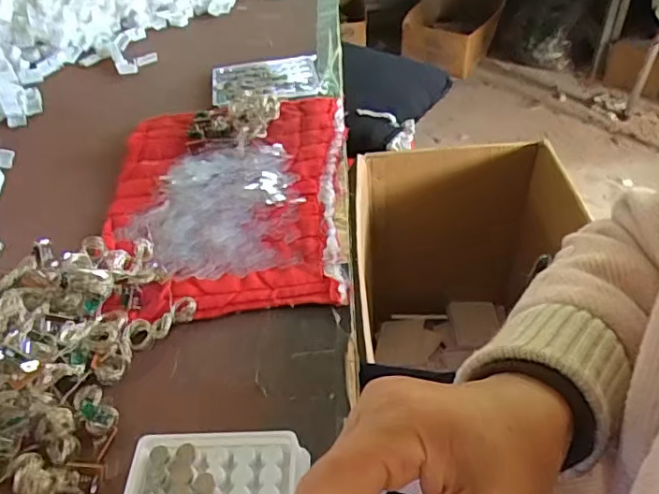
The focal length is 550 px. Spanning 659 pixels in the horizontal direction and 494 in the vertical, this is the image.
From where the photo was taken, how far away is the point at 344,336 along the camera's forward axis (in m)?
0.410

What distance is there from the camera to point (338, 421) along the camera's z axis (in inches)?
14.16

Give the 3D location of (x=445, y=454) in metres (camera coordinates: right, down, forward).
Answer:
(0.040, 0.072, 0.191)

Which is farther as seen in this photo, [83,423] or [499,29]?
[499,29]

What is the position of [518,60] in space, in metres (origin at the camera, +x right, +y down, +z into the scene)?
(0.710, -0.703, 2.072)

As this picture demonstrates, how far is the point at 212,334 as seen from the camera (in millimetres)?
415

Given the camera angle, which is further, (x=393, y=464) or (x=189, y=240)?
(x=189, y=240)

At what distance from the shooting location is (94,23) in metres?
0.828

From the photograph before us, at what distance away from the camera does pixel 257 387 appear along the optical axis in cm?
38.2

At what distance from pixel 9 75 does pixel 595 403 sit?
2.570 feet

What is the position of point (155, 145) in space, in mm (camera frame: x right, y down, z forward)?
(-183, -107, 581)

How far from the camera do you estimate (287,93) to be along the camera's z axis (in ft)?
2.181

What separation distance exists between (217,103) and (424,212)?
0.495m

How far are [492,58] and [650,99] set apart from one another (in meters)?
0.572

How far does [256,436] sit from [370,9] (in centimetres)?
260.4

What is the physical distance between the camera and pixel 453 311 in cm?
117.8

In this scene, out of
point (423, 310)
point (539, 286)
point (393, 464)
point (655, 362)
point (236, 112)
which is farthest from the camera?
point (423, 310)

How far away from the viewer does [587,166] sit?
5.525ft

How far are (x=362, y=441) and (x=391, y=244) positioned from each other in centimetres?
89.7

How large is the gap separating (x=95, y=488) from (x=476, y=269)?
3.017 ft

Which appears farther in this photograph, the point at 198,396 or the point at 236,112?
the point at 236,112

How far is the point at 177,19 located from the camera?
34.12 inches

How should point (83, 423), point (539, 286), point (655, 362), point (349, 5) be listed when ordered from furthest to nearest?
point (349, 5), point (83, 423), point (539, 286), point (655, 362)
